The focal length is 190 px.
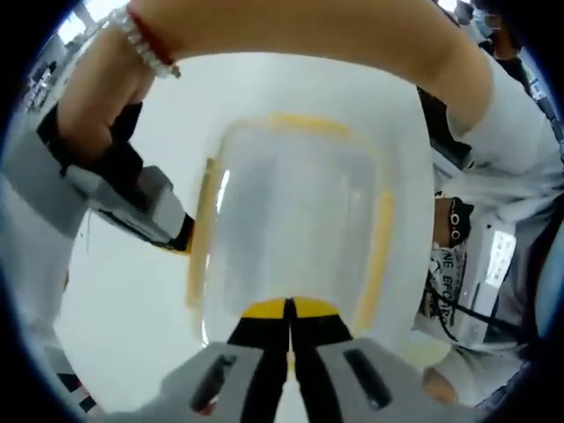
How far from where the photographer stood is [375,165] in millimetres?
212

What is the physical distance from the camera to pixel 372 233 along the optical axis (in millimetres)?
203

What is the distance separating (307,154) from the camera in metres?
0.211

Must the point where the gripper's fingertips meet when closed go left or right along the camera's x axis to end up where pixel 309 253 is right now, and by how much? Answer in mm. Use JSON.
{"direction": "right", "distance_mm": 29}

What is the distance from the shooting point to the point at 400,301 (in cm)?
19.4

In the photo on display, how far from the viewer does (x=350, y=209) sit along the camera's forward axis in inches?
8.07

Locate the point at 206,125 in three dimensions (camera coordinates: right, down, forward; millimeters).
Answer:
(-105, -113, 213)

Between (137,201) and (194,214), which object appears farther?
(194,214)

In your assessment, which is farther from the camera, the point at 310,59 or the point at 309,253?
the point at 310,59

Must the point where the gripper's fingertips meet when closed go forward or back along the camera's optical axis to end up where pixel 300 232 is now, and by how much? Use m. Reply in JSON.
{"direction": "forward", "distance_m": 0.077}

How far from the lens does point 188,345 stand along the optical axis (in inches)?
7.11

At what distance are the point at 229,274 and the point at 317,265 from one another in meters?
0.099

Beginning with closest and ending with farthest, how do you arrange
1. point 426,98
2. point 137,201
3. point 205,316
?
point 137,201 < point 205,316 < point 426,98

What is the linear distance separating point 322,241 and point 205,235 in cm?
13.2

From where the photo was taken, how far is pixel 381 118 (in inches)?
8.69

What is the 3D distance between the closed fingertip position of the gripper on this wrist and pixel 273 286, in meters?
0.078

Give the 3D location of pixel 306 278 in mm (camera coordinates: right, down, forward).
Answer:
(23, 76, 196)

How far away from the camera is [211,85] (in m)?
0.221

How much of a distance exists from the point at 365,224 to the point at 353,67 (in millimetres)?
264

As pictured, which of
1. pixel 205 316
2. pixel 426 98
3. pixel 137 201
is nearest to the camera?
pixel 137 201

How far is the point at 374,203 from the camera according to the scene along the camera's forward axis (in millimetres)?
207

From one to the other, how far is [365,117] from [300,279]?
0.229 m

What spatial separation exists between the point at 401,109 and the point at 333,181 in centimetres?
18.6

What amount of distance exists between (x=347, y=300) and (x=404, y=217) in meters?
0.128

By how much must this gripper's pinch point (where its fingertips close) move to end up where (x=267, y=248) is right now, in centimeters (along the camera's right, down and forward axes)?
(-1.7, -0.9, 7.4)

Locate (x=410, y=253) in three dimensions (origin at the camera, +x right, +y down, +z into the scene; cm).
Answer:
(16.5, 5.7, 20.1)

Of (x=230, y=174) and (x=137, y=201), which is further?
(x=230, y=174)
